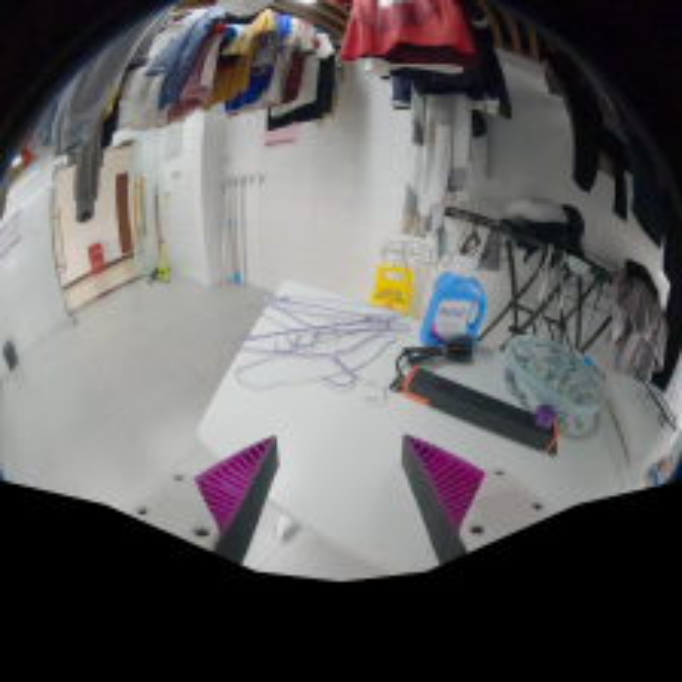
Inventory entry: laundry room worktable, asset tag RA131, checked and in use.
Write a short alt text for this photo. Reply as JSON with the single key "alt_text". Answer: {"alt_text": "Wide-angle view of a white table with hangers, a jug of blue liquid and a basket, with clothes hanging overhead"}
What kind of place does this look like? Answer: A laundry or clothes-drying room
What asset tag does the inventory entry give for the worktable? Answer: RA131
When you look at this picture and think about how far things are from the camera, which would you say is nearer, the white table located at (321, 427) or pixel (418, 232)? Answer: white table located at (321, 427)
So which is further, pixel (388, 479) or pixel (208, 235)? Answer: pixel (208, 235)
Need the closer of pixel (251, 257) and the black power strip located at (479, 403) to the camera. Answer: black power strip located at (479, 403)
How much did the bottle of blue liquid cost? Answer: Can't tell from the photo
